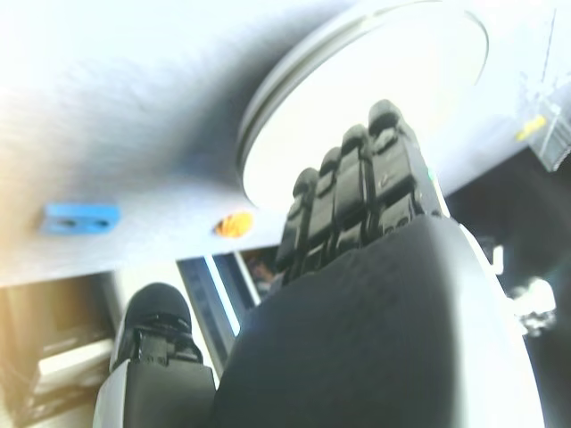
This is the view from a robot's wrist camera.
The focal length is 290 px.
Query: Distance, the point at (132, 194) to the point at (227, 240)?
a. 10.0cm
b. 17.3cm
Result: b
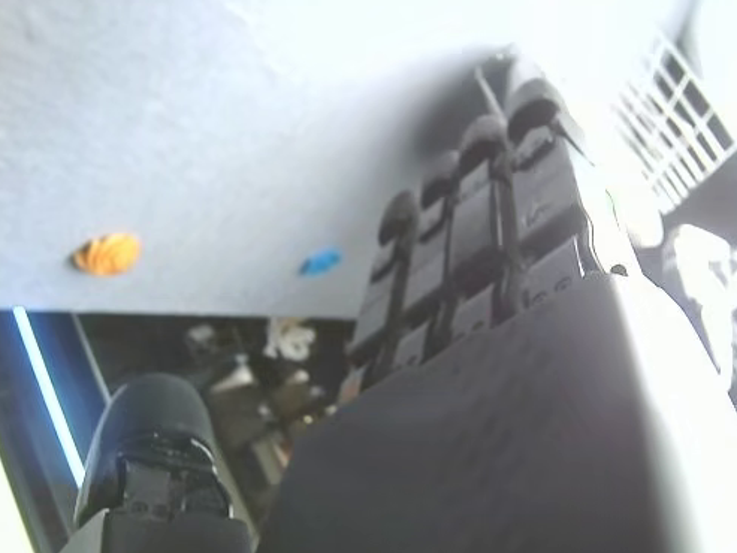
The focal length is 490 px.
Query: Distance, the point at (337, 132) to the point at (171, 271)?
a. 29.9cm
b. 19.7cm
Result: b
